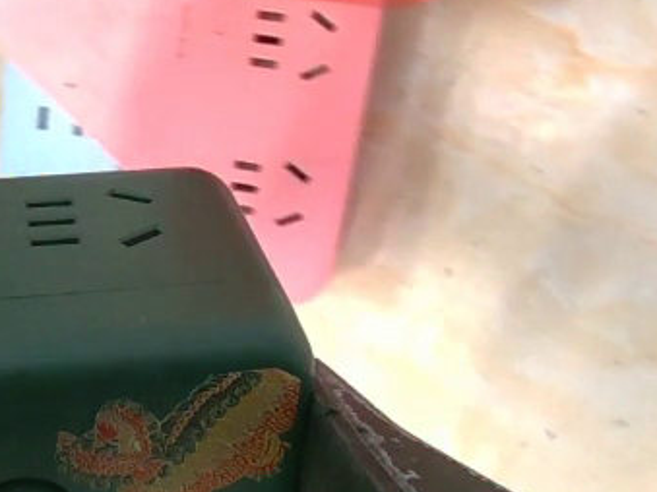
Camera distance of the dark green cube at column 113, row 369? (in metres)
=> 0.108 m
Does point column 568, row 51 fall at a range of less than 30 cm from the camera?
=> yes
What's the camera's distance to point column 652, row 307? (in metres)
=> 0.246 m
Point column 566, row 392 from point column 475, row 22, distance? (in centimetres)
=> 10.8 cm
